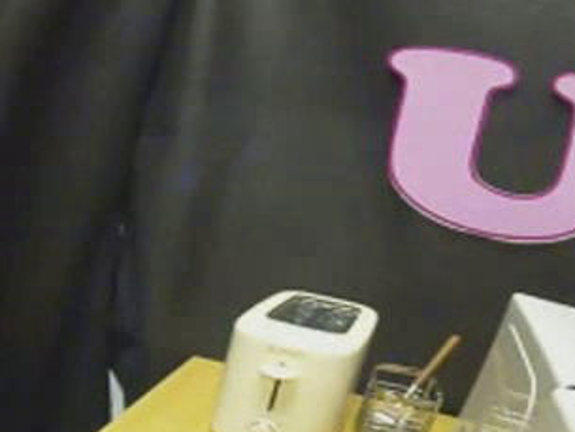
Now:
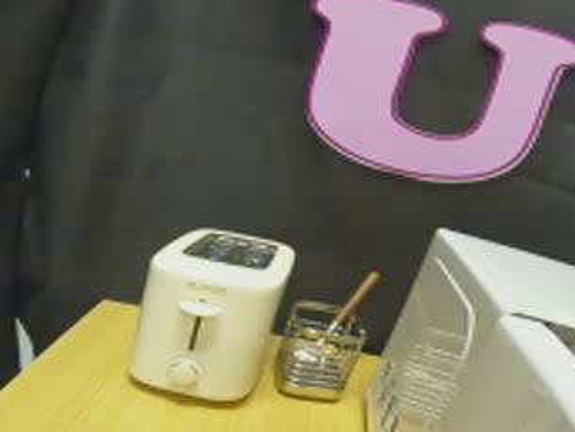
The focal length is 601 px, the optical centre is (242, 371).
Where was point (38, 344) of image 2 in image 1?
[129, 397]
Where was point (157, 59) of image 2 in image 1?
[243, 122]
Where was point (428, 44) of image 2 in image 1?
[502, 99]
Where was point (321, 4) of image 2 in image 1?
[396, 60]
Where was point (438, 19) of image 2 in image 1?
[510, 73]
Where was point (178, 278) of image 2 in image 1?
[259, 341]
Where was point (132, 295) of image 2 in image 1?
[219, 353]
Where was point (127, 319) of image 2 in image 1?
[212, 377]
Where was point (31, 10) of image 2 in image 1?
[118, 74]
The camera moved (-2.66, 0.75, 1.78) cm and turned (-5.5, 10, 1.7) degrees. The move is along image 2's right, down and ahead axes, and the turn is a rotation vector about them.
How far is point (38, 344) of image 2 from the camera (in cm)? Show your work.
Match in image 1: (129, 397)
Lens distortion: too large to triangulate
Depth: about 79.8 cm
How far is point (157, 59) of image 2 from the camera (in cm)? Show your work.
Match in image 1: (243, 122)
Lens distortion: too large to triangulate
Depth: about 62.5 cm
